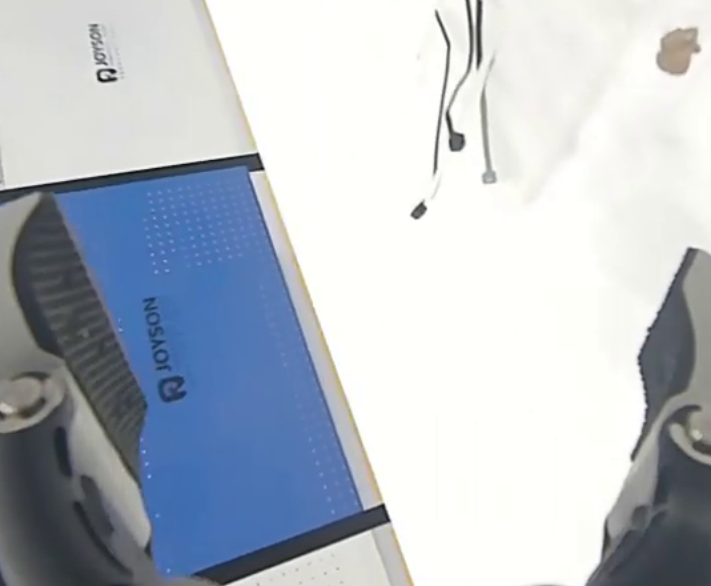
Taking depth into account, what's the distance between pixel 213,229 and pixel 657,183? Give it in centimeters.
Answer: 233 centimeters
Checking: how far is pixel 561,28 from my camera right now? Give it in centimeters.
Answer: 19 centimeters
Pixel 372,120 is less than 15 centimeters from camera, true? Reply YES or NO.
Answer: NO
Say the depth of pixel 333,261. Give it in centimeters.
Answer: 43 centimeters
Estimate, in the real 3D scene, the distance from pixel 205,256 to pixel 561,28. Give it in centimeters.
Answer: 226 centimeters
